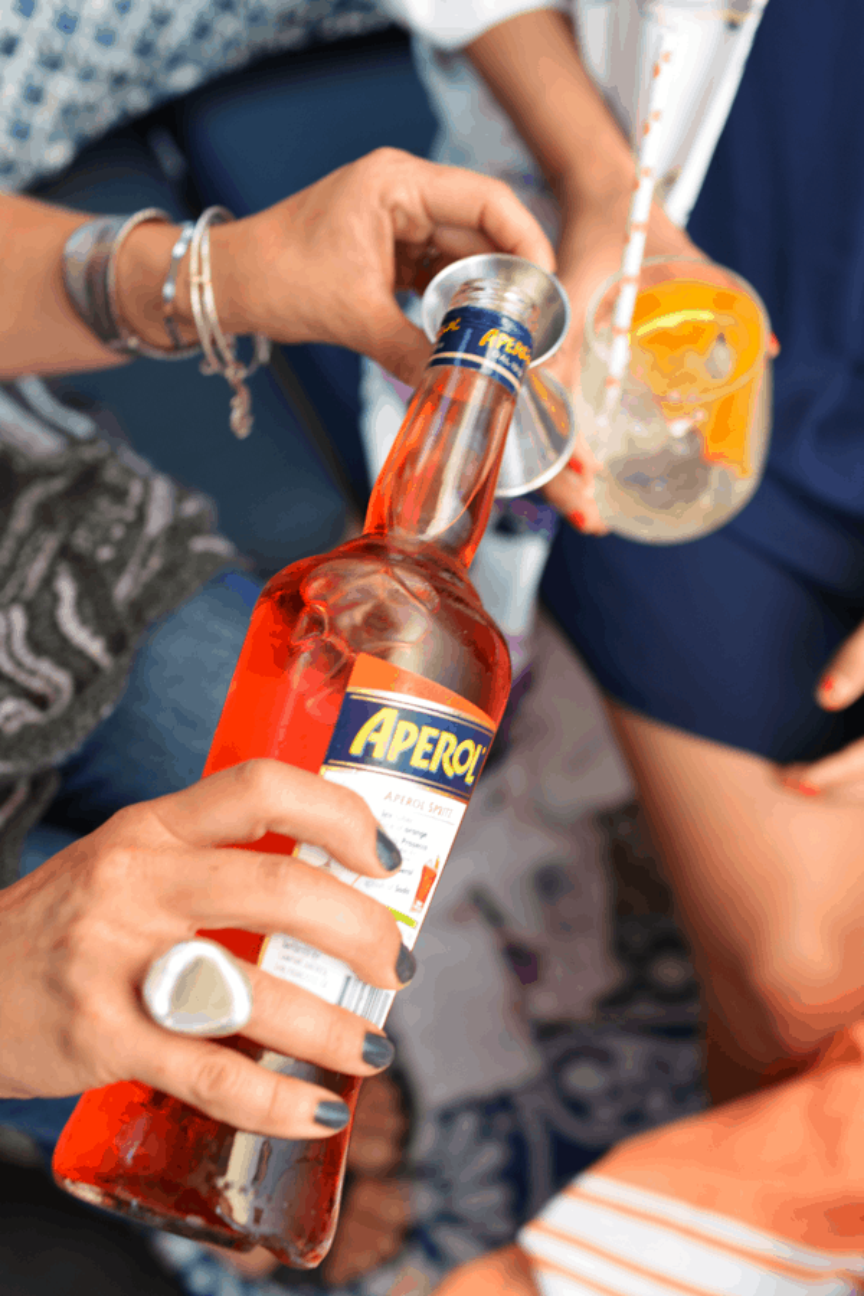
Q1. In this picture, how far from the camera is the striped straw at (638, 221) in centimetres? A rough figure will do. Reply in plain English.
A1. The range from the camera to the striped straw at (638, 221) is 41 cm.

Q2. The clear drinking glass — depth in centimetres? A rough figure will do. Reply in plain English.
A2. The clear drinking glass sits 41 cm from the camera.

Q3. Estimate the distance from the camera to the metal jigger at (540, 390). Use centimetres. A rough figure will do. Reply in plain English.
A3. The metal jigger at (540, 390) sits 43 cm from the camera.

